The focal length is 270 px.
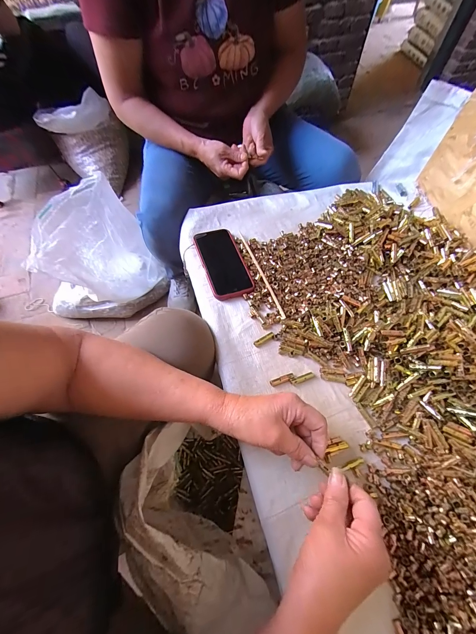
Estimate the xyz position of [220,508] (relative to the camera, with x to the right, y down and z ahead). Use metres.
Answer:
(-0.041, 0.460, 0.644)

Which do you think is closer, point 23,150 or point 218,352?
point 218,352

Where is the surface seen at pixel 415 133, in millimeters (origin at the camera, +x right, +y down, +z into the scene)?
(389, -403, 591)

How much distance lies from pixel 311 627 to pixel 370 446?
221 millimetres

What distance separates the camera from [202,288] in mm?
505

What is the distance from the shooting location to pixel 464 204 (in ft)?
1.721

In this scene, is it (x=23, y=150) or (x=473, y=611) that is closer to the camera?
(x=473, y=611)

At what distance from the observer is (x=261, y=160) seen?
61.3 cm

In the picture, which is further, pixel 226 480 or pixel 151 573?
pixel 226 480

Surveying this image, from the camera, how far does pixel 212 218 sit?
582 mm

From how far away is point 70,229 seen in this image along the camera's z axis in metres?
0.578

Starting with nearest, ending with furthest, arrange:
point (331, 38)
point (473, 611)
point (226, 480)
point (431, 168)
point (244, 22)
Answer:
point (473, 611), point (244, 22), point (431, 168), point (226, 480), point (331, 38)

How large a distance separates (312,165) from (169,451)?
723 millimetres

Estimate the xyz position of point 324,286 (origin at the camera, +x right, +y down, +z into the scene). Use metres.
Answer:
(0.160, -0.057, 0.498)

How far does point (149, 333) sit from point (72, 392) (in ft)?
0.441

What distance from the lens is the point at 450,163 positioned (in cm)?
53.0

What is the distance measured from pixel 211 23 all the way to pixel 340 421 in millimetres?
730

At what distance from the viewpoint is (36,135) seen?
34.53 inches

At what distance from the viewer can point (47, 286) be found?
0.958 metres

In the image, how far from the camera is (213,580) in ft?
1.168

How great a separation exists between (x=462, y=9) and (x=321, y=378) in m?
2.225

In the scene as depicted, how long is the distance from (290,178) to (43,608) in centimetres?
85.5

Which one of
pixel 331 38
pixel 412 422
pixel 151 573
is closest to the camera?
pixel 151 573
